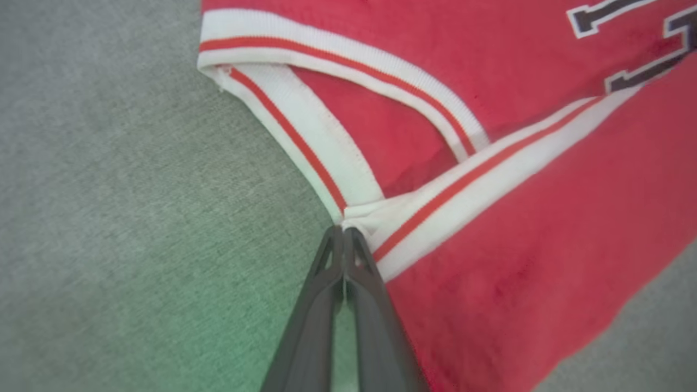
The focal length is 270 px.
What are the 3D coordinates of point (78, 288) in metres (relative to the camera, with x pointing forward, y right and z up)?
(0.096, -0.103, -0.031)

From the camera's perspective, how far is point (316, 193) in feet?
0.34

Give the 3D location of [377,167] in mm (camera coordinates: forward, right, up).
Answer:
(102, 11, 16)

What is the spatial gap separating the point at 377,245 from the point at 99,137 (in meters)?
0.12

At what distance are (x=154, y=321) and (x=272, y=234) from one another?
55 millimetres

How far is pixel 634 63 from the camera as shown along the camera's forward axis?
10.8 cm

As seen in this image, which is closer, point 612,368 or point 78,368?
point 78,368

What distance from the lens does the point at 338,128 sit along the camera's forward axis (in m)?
0.10

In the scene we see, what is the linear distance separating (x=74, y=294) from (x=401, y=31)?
0.532 ft

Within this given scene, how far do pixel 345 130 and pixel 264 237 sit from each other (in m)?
0.05

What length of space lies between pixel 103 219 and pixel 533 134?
0.17 m

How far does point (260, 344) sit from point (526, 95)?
146 millimetres

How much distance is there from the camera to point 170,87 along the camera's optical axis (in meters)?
0.10

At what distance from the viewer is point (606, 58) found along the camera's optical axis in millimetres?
109

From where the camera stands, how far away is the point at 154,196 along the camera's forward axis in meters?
0.10

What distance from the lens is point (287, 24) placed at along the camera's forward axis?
0.09 m

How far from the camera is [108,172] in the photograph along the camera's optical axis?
3.86 inches

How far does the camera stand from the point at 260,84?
99 millimetres

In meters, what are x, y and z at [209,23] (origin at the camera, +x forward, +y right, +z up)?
(0.092, -0.050, 0.066)
